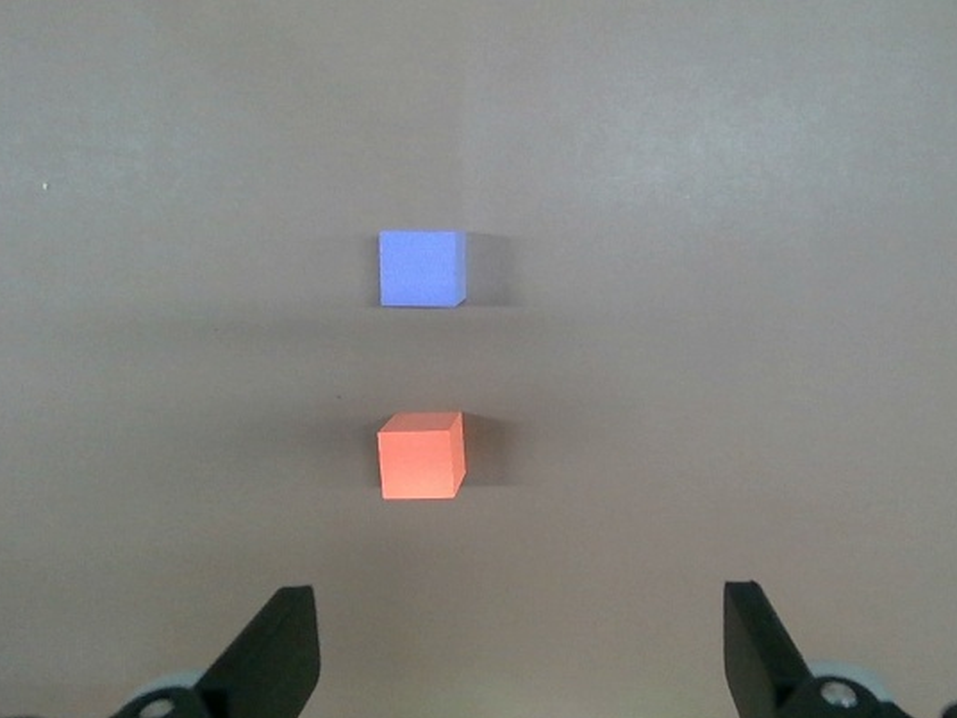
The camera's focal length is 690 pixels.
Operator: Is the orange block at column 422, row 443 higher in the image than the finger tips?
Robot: yes
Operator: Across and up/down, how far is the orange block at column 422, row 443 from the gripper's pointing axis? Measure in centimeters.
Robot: left: 10.7 cm; down: 7.2 cm
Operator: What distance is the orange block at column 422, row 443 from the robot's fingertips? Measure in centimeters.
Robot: 43.3 cm
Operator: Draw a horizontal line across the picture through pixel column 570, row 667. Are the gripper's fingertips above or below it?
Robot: above
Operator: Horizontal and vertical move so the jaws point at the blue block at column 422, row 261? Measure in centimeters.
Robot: left: 10.0 cm; up: 8.0 cm
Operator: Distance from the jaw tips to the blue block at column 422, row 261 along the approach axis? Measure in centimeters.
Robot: 39.6 cm
